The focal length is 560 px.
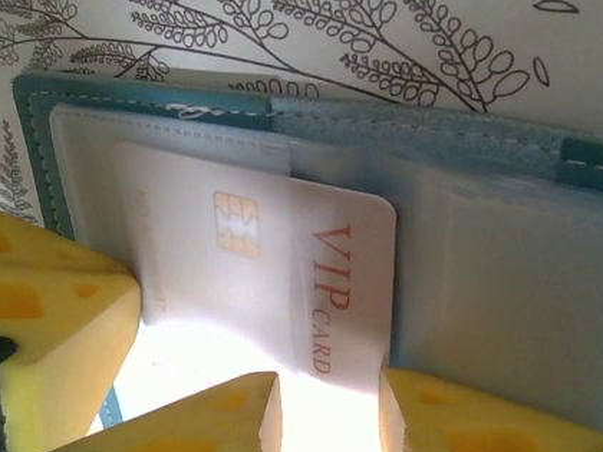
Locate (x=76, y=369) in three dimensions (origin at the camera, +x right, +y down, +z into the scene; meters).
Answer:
(-0.036, 0.023, 0.094)

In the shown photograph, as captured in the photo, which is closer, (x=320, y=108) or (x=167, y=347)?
(x=320, y=108)

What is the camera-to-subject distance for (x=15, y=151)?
0.409 ft

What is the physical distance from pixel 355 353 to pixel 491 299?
1.06 inches

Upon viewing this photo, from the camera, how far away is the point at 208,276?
10.4cm

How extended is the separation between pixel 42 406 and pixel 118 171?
41mm

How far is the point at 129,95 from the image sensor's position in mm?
98

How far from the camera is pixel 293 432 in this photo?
11.2cm

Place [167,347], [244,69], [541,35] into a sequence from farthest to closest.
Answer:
[167,347] > [244,69] > [541,35]

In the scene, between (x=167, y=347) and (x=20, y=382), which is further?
(x=167, y=347)

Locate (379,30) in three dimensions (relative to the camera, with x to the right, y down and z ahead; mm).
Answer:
(11, -27, 75)

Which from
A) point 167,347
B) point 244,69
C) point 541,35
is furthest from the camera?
point 167,347

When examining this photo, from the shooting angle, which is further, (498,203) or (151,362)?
(151,362)

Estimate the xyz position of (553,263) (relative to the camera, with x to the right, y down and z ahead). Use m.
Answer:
(0.031, 0.005, 0.069)

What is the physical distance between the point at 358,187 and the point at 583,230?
0.099 feet

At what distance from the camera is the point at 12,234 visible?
10.8 cm

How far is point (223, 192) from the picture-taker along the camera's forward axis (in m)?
0.093

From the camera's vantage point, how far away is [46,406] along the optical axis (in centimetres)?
8.7

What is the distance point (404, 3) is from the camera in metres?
0.072

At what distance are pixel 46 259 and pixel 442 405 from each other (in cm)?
7.4

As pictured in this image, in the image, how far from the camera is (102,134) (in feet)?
0.335

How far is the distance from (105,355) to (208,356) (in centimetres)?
2.0

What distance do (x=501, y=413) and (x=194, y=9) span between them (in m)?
0.074
